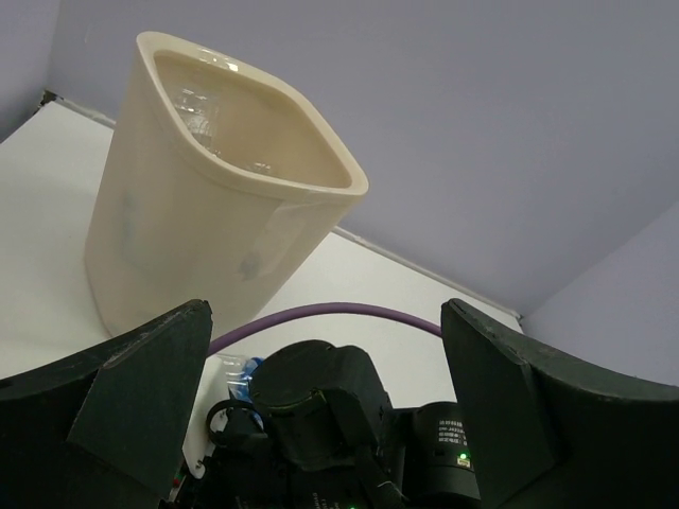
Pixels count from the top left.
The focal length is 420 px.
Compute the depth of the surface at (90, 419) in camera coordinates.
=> 0.078 m
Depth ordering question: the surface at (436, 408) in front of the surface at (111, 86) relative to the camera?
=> yes
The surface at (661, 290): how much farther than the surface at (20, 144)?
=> 0.333 m
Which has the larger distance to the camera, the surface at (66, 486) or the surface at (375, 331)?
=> the surface at (375, 331)
